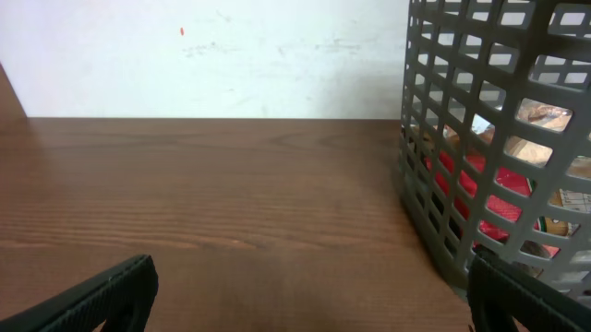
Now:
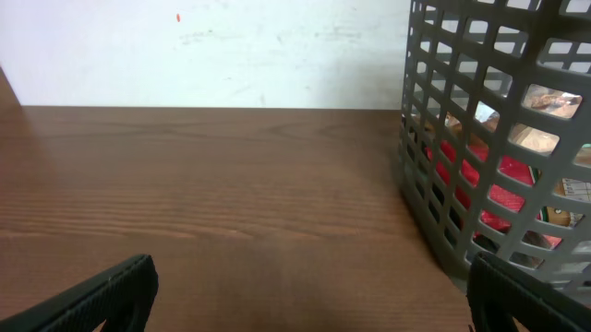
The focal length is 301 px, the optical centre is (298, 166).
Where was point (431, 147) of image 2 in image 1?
[430, 157]
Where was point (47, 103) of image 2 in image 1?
[53, 115]
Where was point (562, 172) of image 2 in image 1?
[557, 183]
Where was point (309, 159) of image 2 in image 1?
[311, 169]
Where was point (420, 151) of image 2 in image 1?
[420, 162]
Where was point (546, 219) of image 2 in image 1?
[544, 229]
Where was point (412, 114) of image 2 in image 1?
[411, 125]
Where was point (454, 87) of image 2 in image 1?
[451, 99]
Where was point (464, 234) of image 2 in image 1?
[463, 244]
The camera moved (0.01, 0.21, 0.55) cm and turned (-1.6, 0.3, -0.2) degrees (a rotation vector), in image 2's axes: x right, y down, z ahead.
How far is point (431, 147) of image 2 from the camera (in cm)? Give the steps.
Same point in image 1: (430, 157)
Lens distortion: small
Corrected for the turn = (430, 157) rotated by (1.6, -0.3, 0.2) degrees = (428, 149)
Parallax in x = 428 - 431 = -3 px, too small to triangulate
Depth by eye: about 27.8 cm
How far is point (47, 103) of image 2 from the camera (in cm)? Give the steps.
Same point in image 1: (53, 115)
Lens distortion: small
Corrected for the turn = (53, 115) rotated by (1.6, -0.3, 0.2) degrees = (49, 105)
Parallax in x = 49 - 47 = 2 px, too small to triangulate
Depth by eye: about 61.3 cm
